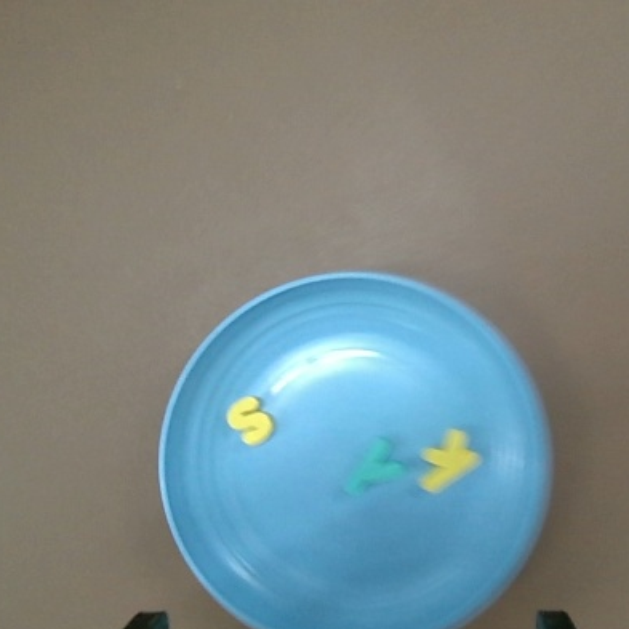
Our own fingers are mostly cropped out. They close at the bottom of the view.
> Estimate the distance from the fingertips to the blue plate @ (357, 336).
Roughly 0.186 metres.
